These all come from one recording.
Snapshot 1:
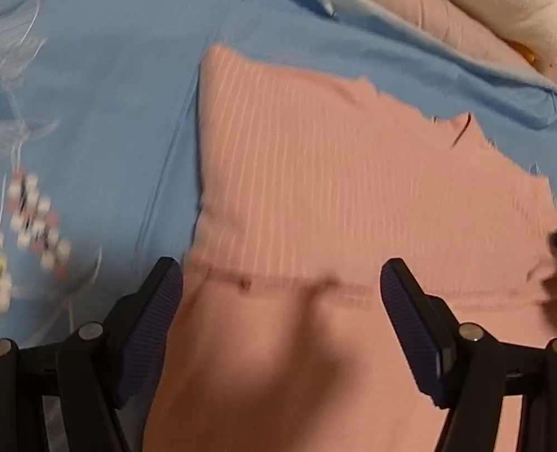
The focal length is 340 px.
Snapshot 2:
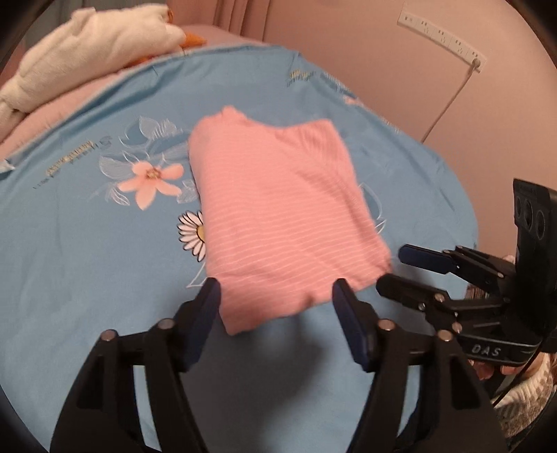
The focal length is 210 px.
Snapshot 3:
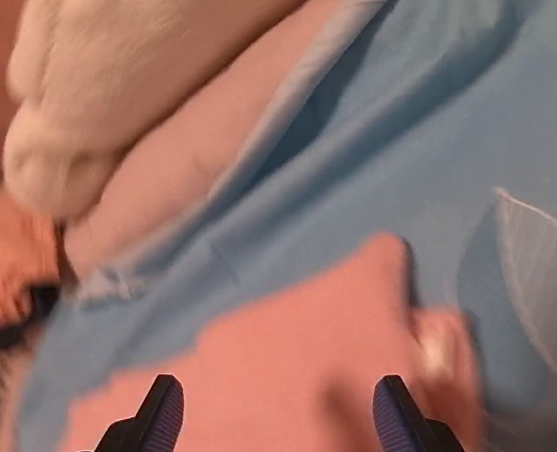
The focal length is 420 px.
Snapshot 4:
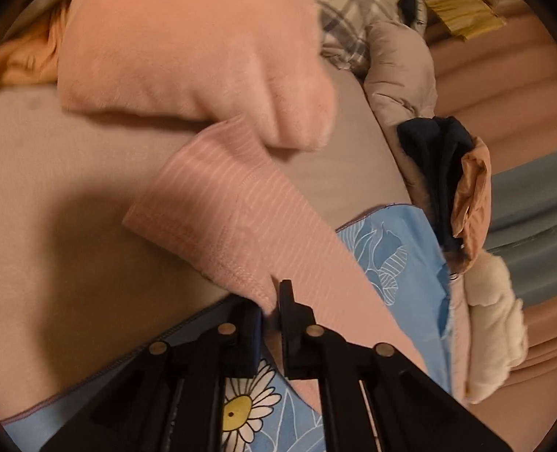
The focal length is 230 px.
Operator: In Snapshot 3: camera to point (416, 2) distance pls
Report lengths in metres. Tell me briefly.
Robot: The camera is separated from point (416, 2) by 0.214 m.
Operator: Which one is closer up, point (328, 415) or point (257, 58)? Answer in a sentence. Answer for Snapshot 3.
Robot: Of point (257, 58) and point (328, 415), the one nearer the lens is point (328, 415).
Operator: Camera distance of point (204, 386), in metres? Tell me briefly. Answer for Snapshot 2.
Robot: The z-distance from the camera to point (204, 386) is 0.116 m.
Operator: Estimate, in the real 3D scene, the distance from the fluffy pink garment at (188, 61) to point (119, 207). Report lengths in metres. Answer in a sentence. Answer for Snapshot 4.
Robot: From the fluffy pink garment at (188, 61) to point (119, 207) it is 0.083 m.
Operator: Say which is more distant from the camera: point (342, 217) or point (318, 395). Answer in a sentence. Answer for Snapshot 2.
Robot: As for point (342, 217) and point (318, 395), the farther away is point (342, 217).
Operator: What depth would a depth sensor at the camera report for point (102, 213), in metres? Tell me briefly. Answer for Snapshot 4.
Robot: Looking through the camera, point (102, 213) is about 0.088 m away.
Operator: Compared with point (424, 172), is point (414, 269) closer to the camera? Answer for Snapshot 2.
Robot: Yep.
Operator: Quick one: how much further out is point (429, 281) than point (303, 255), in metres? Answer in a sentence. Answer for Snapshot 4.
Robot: The offset in depth of point (429, 281) relative to point (303, 255) is 0.163 m.
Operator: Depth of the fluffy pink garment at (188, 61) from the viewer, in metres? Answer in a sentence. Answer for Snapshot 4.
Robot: Seen from the camera, the fluffy pink garment at (188, 61) lies at a depth of 0.084 m.
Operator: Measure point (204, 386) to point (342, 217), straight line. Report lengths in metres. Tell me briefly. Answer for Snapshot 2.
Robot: distance from point (204, 386) to point (342, 217) is roughly 0.204 m
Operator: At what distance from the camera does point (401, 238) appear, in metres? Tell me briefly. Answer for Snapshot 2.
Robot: In camera coordinates, point (401, 238) has a depth of 0.241 m.
